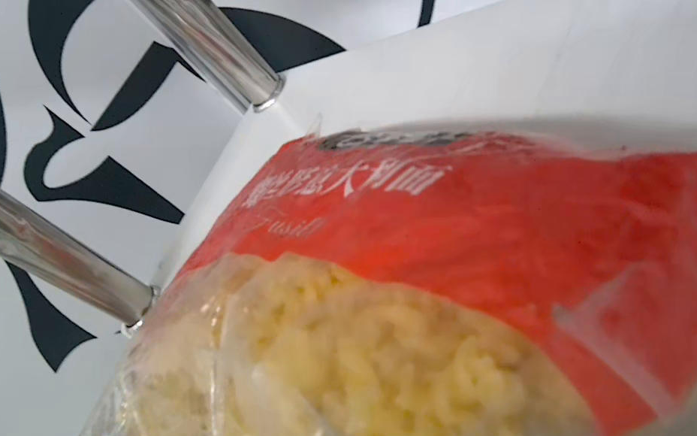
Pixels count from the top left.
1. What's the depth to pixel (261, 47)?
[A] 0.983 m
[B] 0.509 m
[B]
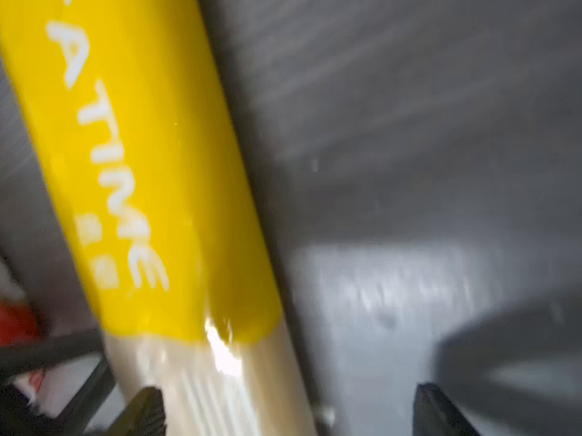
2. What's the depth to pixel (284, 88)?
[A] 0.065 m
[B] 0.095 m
[B]
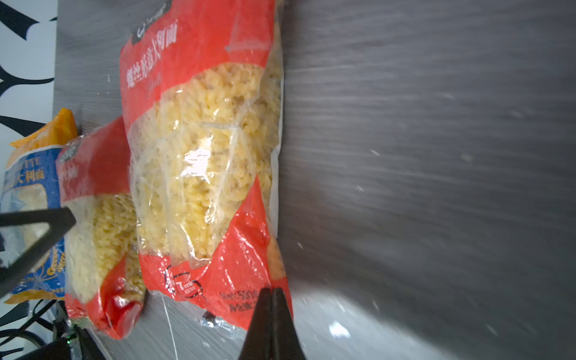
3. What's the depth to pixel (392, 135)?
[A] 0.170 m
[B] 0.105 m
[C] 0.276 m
[B]
